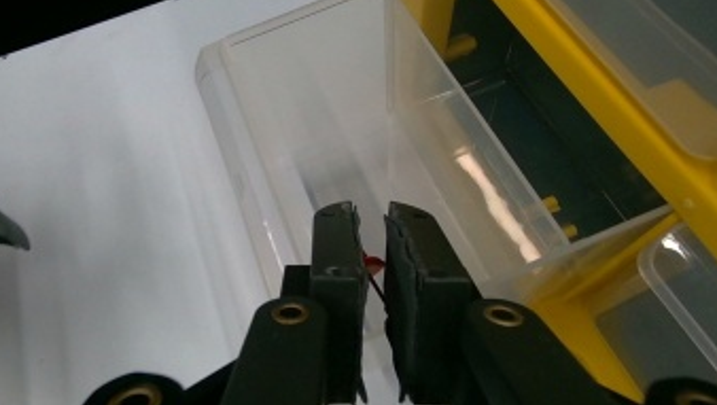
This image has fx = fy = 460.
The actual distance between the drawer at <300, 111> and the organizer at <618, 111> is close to 131 mm.
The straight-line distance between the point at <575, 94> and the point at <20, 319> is 271 mm.
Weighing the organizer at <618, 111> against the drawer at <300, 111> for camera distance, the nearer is the organizer.
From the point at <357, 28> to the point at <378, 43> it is 16 mm.
